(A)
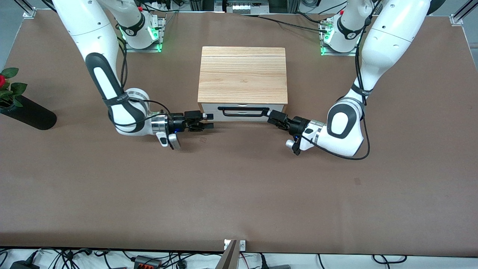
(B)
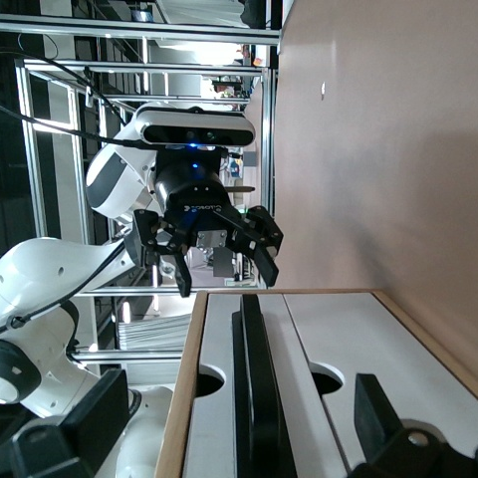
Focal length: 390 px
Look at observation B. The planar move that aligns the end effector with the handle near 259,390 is 0.5cm to the right and 2.2cm down.
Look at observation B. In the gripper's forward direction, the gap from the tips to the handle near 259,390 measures 3.4cm.
